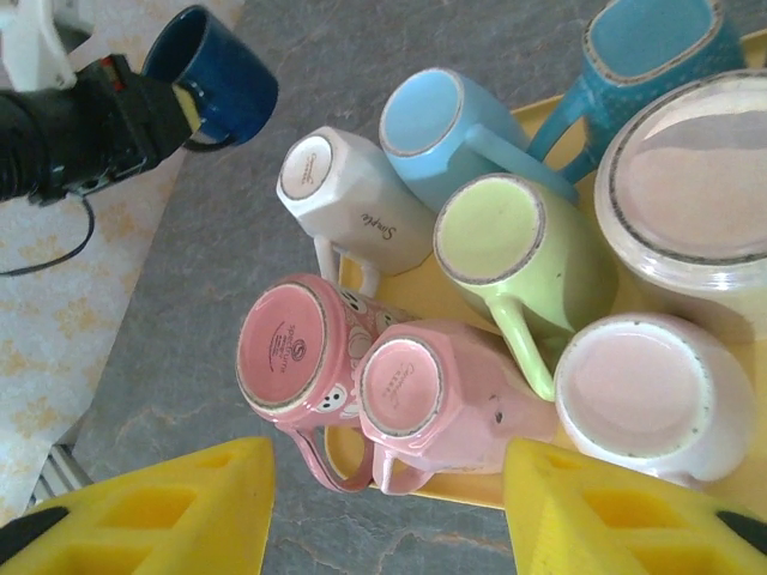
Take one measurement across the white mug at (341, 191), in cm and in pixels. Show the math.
Actual size ≈ 12.3 cm
Endpoints: (305, 136), (397, 274)
Apparent size = √((397 - 305)² + (274 - 136)²) = 166 px
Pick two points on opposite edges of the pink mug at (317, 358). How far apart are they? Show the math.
Actual size ≈ 9.6 cm
Endpoints: (296, 442), (336, 286)
Apparent size = √((336 - 296)² + (442 - 286)²) = 161 px
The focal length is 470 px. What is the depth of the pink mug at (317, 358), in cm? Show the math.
Depth = focal length · actual size / apparent size = 470 · 9.6 / 161 = 28.0 cm
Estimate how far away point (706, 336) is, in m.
0.180
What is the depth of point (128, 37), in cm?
61.0
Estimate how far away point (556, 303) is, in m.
0.232
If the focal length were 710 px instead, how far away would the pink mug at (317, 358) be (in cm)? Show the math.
Depth = focal length · actual size / apparent size = 710 · 9.6 / 161 = 42.3 cm
